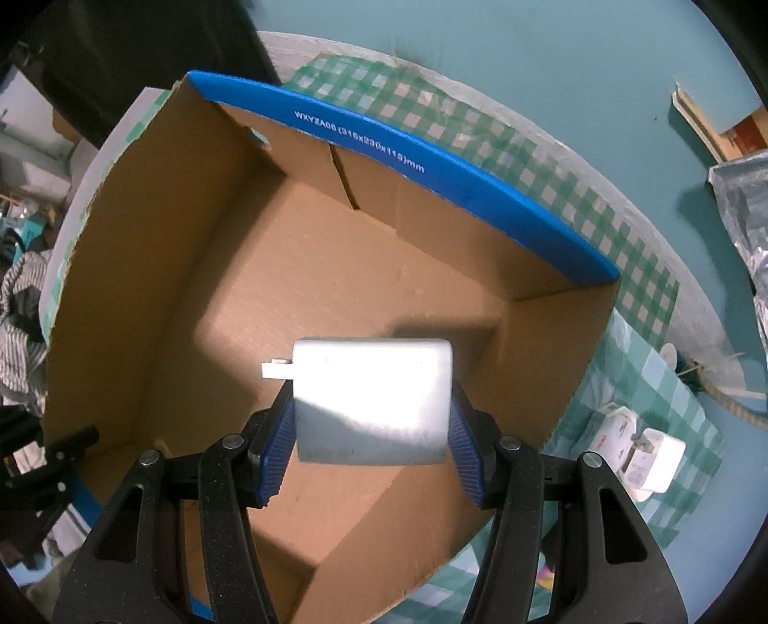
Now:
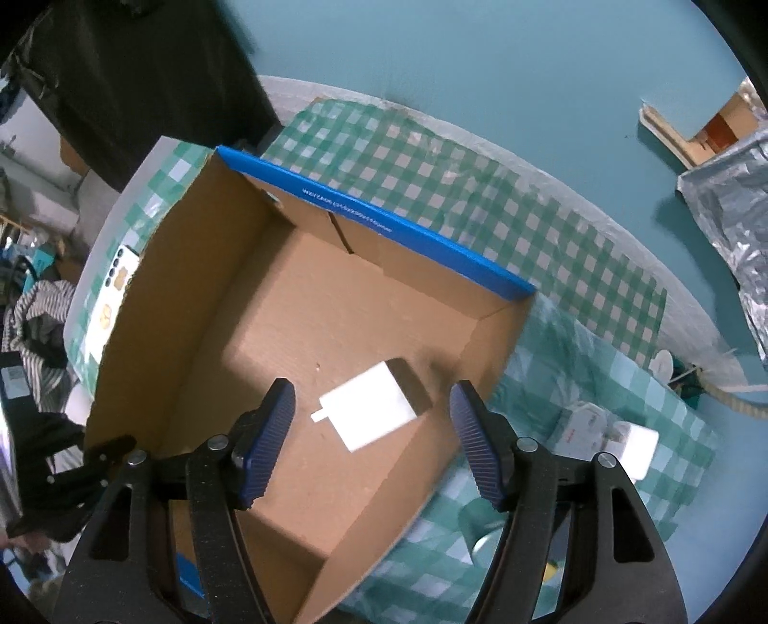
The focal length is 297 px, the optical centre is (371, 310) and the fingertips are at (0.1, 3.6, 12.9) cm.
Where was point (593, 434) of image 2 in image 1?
[622, 441]
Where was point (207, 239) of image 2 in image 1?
[175, 188]
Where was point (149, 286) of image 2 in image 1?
[105, 244]
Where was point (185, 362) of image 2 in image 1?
[154, 340]
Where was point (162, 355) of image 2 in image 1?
[126, 332]
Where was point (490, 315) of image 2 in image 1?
[534, 298]
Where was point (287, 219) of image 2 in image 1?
[277, 165]
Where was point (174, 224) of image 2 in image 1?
[135, 167]
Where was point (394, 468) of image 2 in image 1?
[400, 475]
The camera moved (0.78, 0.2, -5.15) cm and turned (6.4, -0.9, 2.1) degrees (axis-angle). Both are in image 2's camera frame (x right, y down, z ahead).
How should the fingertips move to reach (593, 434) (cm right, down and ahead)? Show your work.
Match in image 1: (622, 441)
Lens distortion: too large to triangulate
Estimated depth ≈ 18.8 cm
Right of the camera ≈ 19.4 cm
Down from the camera ≈ 10.9 cm
From the fingertips = (right, down, depth) - fingertips = (19.4, 10.9, 18.8) - (0.1, 3.6, 12.9) = (19.3, 7.3, 5.9) cm
Between the fingers? no
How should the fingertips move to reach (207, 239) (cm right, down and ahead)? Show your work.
Match in image 1: (175, 188)
Lens distortion: too large to triangulate
Estimated depth ≈ 20.4 cm
Right of the camera ≈ -13.0 cm
Down from the camera ≈ -5.6 cm
From the fingertips = (right, down, depth) - fingertips = (-13.0, -5.6, 20.4) - (0.1, 3.6, 12.9) = (-13.1, -9.2, 7.5) cm
Between the fingers? no
